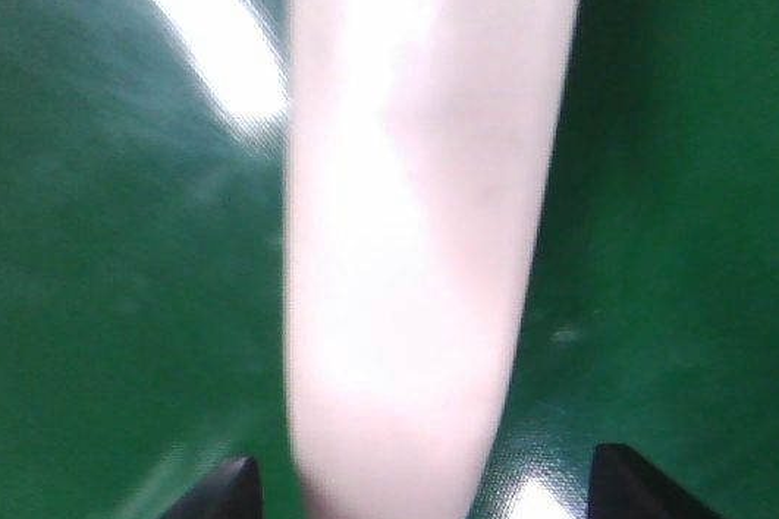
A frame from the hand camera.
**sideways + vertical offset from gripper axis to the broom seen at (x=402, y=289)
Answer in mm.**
left: 3 millimetres / up: 36 millimetres

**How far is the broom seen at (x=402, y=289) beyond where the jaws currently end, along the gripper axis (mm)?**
6 millimetres

